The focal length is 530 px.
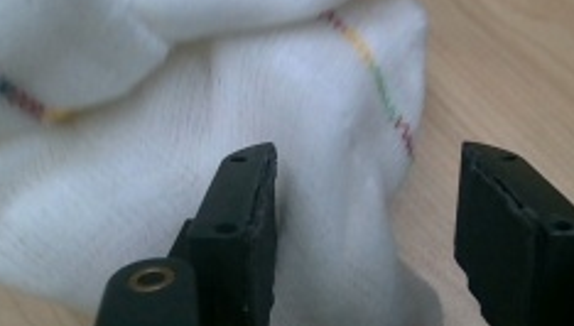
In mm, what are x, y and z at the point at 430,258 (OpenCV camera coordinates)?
(38, 25, 140)

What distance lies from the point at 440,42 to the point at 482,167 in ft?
0.300

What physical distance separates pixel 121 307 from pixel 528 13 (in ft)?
0.555

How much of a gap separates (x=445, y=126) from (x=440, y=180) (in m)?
0.018

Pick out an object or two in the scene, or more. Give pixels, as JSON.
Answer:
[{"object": "cloth", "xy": [175, 99]}]

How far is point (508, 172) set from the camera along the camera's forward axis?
86 millimetres

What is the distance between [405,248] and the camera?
0.141 m

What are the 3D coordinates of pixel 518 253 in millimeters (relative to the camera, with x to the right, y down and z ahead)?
(33, 13, 75)

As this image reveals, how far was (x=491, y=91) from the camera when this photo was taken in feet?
0.537

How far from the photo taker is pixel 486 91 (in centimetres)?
16.3

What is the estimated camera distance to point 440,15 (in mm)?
174

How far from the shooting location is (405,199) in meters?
0.146

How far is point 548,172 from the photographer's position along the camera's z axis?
0.154 metres

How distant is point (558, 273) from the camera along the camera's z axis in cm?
6.9
